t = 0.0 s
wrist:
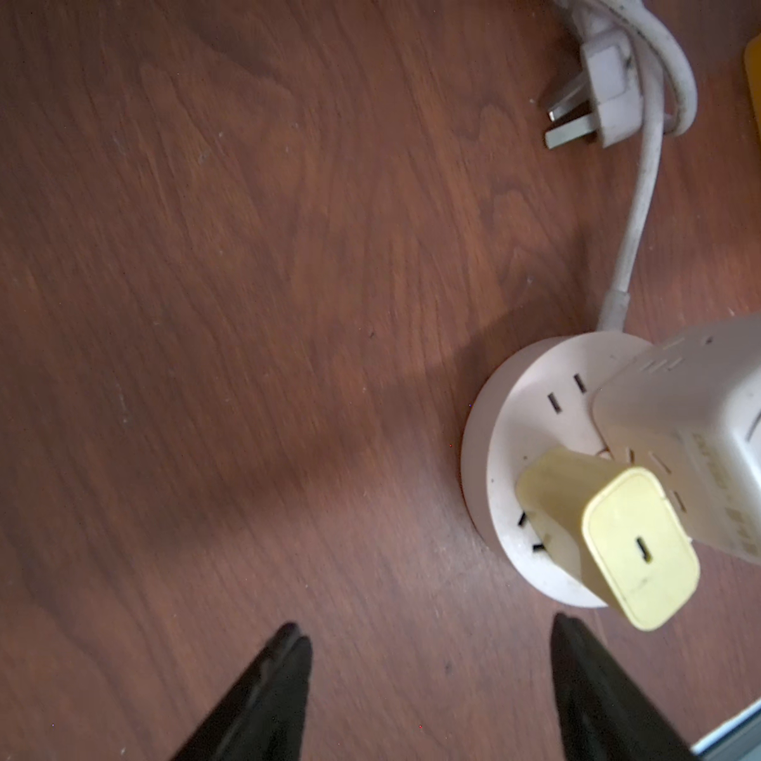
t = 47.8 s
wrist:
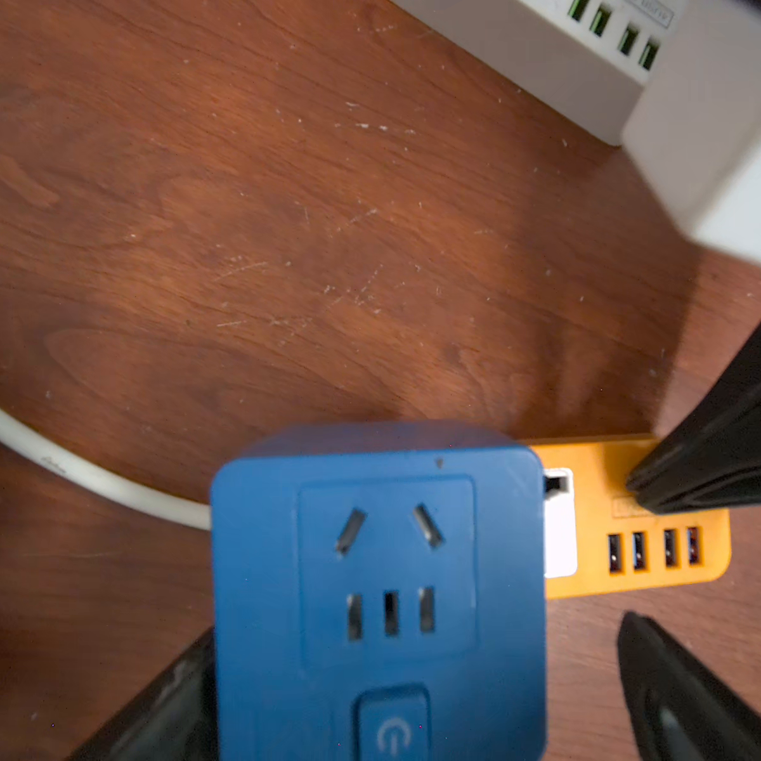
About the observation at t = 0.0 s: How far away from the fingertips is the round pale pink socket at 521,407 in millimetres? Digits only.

79

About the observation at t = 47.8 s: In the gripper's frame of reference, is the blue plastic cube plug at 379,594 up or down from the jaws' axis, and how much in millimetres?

21 up

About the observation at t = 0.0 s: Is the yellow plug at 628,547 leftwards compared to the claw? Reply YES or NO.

NO

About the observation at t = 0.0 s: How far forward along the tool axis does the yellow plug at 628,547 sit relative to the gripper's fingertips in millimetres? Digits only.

23

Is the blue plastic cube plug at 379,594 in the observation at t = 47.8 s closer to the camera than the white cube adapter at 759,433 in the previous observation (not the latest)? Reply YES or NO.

YES

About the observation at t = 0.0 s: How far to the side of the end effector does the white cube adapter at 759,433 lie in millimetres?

81 right

